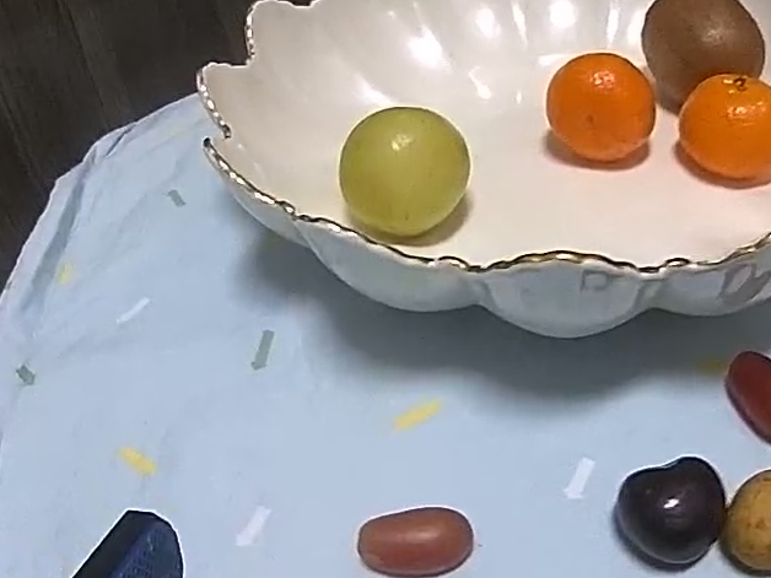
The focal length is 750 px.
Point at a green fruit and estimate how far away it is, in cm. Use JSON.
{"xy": [405, 157], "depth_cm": 25.8}
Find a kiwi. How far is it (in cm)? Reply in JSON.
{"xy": [697, 31], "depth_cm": 30.8}
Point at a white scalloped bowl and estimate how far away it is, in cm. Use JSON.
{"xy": [459, 31], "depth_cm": 37.4}
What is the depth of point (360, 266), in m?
0.206
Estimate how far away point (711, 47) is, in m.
0.307
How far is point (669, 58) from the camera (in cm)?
32.0
